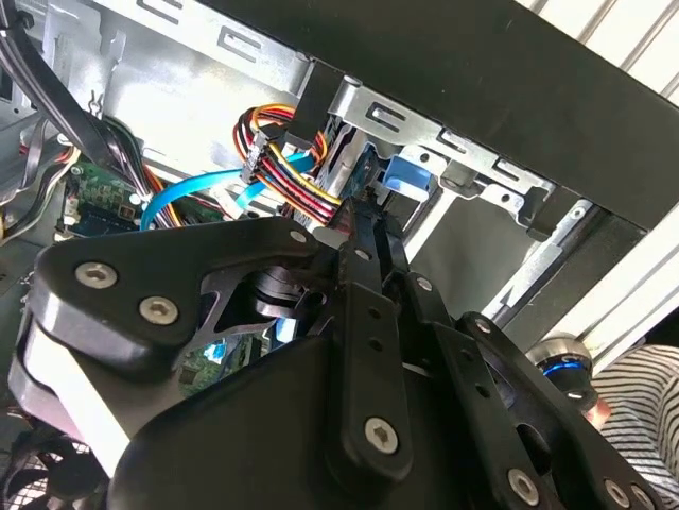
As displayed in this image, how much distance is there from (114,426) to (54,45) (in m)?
0.230

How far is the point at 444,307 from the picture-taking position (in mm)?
119

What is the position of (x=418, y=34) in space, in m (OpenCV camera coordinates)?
(0.022, -0.059, 0.112)

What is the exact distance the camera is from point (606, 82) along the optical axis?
4.76 inches

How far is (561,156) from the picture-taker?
0.133 meters

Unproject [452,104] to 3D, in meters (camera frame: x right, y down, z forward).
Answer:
(0.034, -0.043, 0.123)

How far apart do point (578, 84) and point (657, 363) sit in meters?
0.726

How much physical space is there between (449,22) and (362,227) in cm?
6.3

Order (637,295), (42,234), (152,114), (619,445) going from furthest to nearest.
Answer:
(619,445) > (637,295) > (42,234) > (152,114)

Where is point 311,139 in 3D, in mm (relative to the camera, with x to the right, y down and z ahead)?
(-8, -35, 132)

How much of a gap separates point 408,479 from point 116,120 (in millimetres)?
241

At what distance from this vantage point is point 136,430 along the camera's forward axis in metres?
0.060

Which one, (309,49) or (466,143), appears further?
(466,143)

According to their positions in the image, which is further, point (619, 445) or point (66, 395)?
point (619, 445)

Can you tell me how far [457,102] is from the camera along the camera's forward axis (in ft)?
0.402

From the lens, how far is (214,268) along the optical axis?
8.7 cm

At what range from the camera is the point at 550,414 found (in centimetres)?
9.4

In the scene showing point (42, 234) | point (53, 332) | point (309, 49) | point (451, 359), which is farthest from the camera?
point (42, 234)

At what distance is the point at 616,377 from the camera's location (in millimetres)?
692

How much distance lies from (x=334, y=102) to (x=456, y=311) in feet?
0.505

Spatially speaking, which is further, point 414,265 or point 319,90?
point 414,265

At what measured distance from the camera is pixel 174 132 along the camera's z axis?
0.299 metres

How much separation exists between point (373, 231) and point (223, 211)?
0.151 meters
